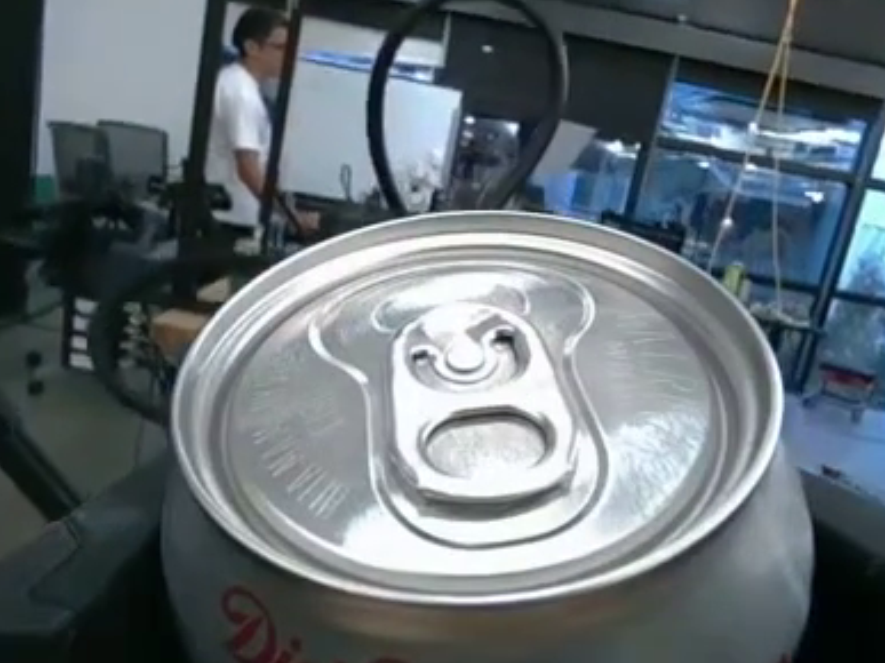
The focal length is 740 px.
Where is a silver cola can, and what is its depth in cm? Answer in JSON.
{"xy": [490, 531], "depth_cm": 6.2}
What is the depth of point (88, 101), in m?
3.275
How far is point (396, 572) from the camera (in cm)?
6.0
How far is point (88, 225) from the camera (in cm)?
186.9
